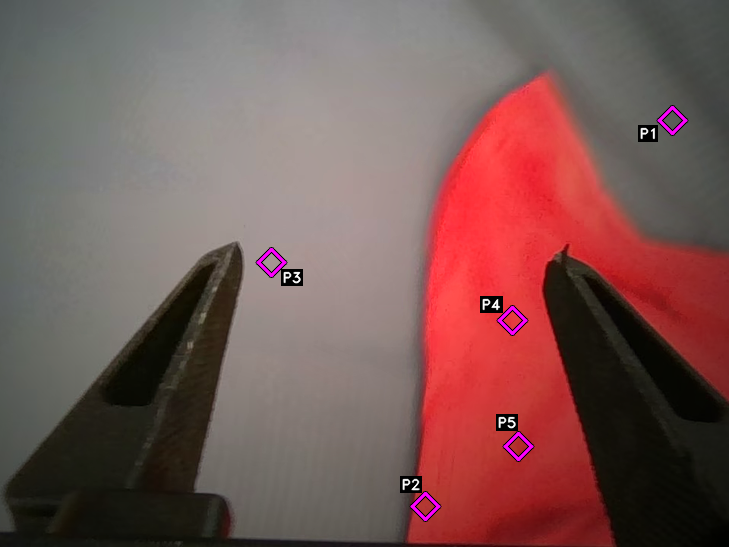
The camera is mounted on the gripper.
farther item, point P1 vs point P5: point P1
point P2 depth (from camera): 274 mm
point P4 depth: 286 mm
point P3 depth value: 269 mm
